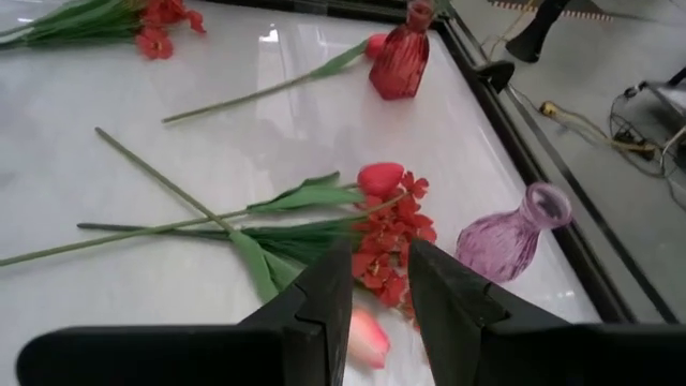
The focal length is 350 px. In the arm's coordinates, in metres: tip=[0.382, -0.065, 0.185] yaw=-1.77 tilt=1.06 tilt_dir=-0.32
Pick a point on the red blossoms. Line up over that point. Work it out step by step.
Red blossoms: pixel (388, 241)
Going straight down, the gripper lands at: (307, 379)
Gap right in the picture: about 0.055 m
Gap up in the picture: about 0.099 m
Picture right, in the arm's axes = (cos(yaw), sin(yaw)) = (cos(-1.77), sin(-1.77)) = (-0.198, -0.980)
Picture up, in the arm's axes = (-sin(yaw), cos(yaw)) = (0.980, -0.198)
Move = gap right * picture right + gap up * picture up = 0.055 * (-0.198, -0.980) + 0.099 * (0.980, -0.198) = (0.086, -0.074) m
New position = tip + move = (0.382, -0.065) + (0.086, -0.074) = (0.468, -0.139) m
Length of the move = sqrt(0.086^2 + (-0.074)^2) = 0.113 m
Lined up before the move (within 0.02 m)? 0.113 >= 0.02, so no
